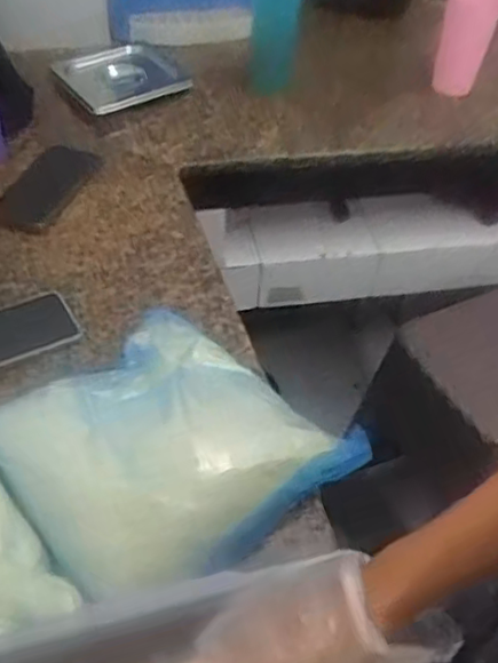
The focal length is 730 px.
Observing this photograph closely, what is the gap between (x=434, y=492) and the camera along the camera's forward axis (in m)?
1.04

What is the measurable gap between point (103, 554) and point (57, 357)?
261 millimetres

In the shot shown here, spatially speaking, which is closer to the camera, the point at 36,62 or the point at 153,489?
the point at 153,489

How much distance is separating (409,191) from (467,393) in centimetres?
31.6

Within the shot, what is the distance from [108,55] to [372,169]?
1.488 feet

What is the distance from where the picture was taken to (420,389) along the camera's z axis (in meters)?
1.11

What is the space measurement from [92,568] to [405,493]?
59.1 cm

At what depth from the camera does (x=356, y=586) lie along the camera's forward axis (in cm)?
40.1

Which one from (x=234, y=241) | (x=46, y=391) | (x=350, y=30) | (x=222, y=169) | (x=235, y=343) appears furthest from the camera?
(x=350, y=30)

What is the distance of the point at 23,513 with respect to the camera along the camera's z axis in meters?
0.58

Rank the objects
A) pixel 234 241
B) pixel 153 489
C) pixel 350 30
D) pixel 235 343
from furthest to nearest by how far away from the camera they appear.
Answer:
pixel 350 30
pixel 234 241
pixel 235 343
pixel 153 489

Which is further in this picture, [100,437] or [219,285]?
[219,285]

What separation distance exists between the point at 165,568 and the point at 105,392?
0.17 metres

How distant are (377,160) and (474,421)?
0.40m

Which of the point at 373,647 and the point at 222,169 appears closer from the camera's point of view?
the point at 373,647

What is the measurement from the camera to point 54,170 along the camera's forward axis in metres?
0.96

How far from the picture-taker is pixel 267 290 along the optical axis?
1210 millimetres

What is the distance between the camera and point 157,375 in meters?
0.67

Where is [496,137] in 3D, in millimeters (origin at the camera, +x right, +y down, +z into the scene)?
(351, -274, 1073)

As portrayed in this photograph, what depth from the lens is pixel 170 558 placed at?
0.57m

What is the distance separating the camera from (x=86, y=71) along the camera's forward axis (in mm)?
1131

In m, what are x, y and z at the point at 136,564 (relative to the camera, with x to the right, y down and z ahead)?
(-0.089, 0.185, 0.566)

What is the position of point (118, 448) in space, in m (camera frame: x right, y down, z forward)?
(-0.110, 0.099, 0.607)
